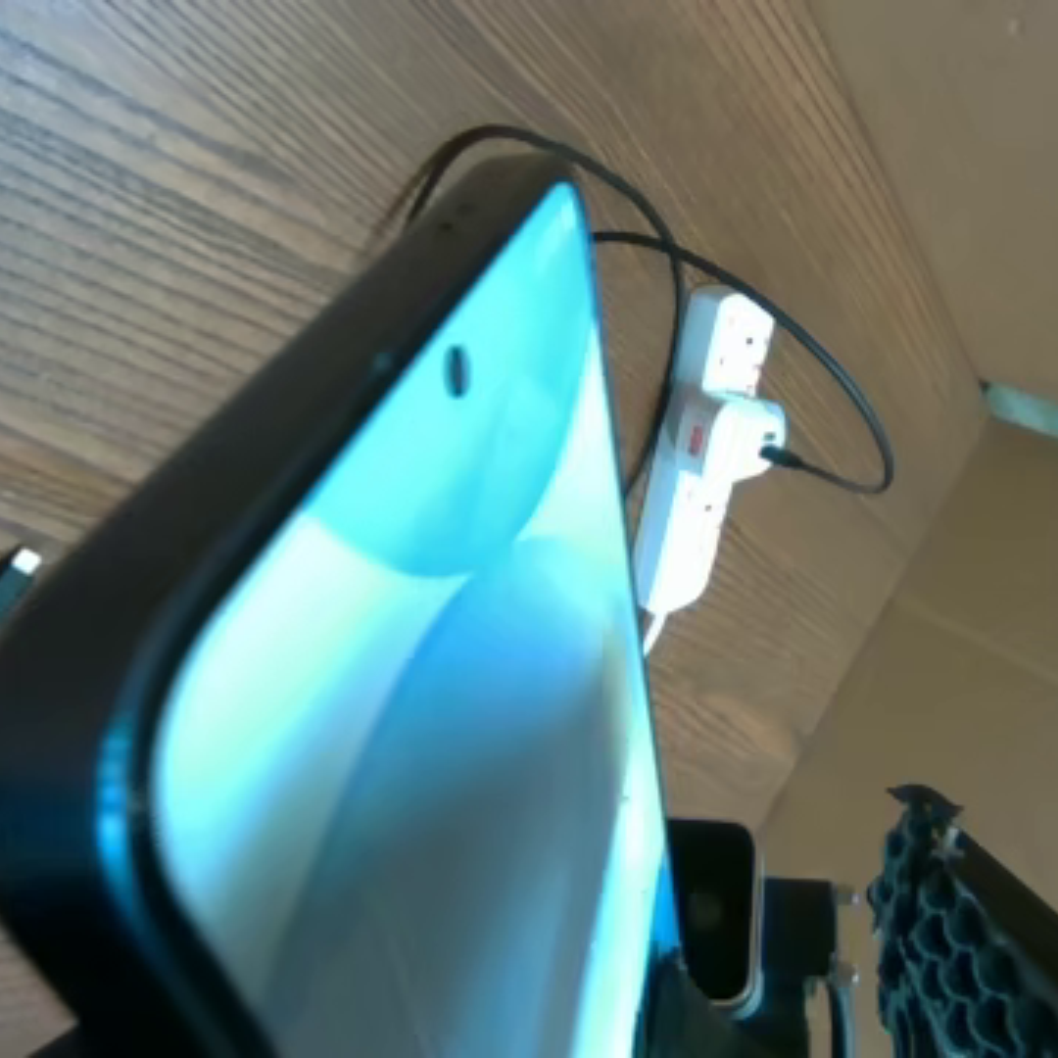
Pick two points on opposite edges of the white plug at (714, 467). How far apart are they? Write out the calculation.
Actual size ~ 20.1 cm
Opposite edges: (682, 607), (752, 304)
Size in pixels = sqrt((752 - 682)**2 + (607 - 304)**2) = 311 px
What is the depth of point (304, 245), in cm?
37.3
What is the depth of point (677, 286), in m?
0.544
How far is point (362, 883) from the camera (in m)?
0.051
